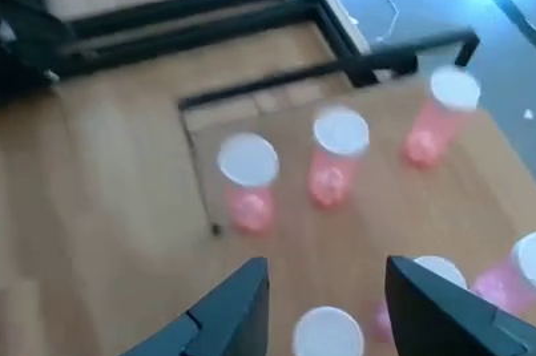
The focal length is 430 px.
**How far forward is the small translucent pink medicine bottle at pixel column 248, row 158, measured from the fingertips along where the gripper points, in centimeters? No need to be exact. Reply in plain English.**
Along the gripper's pointing direction, the small translucent pink medicine bottle at pixel column 248, row 158 lies ahead of the fingertips by 9 centimeters.

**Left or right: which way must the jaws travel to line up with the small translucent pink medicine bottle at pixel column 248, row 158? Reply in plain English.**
The small translucent pink medicine bottle at pixel column 248, row 158 lies to the gripper's left.

